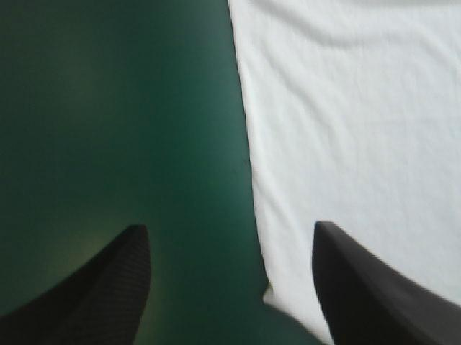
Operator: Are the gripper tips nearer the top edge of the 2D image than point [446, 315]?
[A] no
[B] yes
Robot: [B] yes
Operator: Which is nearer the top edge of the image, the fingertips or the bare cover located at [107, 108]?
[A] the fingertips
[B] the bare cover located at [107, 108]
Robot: [B] the bare cover located at [107, 108]
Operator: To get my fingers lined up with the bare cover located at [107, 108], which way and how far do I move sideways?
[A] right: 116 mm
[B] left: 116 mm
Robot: [B] left: 116 mm
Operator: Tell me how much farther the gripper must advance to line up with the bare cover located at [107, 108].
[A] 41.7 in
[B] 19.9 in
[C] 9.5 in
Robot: [C] 9.5 in
